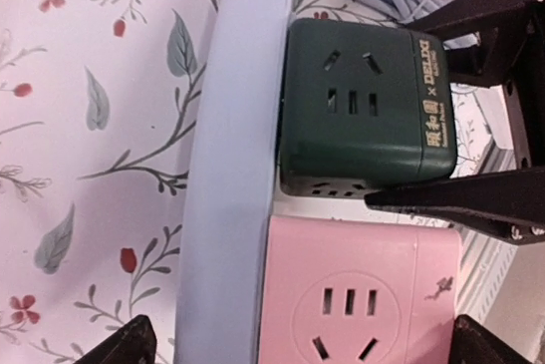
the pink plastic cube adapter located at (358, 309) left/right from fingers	right by 0.6 in
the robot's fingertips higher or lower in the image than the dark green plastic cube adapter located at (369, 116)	lower
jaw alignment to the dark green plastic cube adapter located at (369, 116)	right by 0.8 in; up by 2.3 in
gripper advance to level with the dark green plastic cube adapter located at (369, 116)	1.4 in
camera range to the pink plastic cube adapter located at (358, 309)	3.4 in
